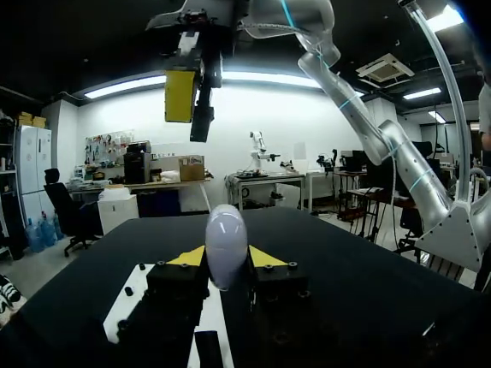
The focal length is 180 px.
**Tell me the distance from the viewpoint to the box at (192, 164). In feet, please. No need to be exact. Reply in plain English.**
I'd say 8 feet.

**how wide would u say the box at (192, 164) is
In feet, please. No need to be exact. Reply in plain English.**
I'd estimate 1 foot.

